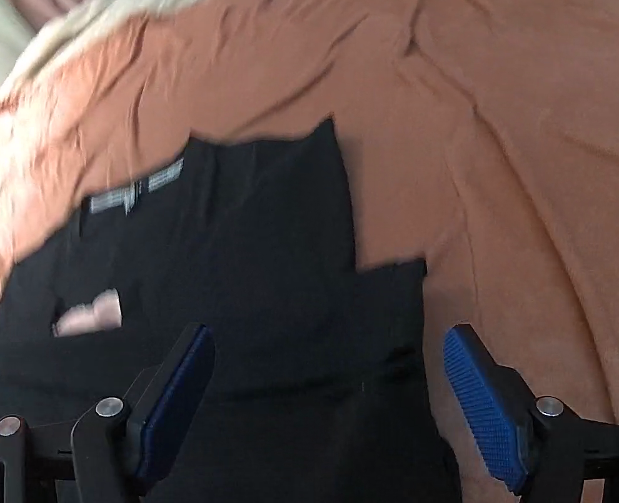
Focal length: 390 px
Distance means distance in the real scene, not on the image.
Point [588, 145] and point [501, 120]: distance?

7.3 centimetres

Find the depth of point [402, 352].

21.6 centimetres

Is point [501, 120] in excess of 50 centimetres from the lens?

no

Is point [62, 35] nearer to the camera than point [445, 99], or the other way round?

point [445, 99]

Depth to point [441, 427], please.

19.4 centimetres

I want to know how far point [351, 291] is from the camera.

24.7 centimetres

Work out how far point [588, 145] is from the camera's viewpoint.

22.2 centimetres

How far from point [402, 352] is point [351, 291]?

5.3 centimetres

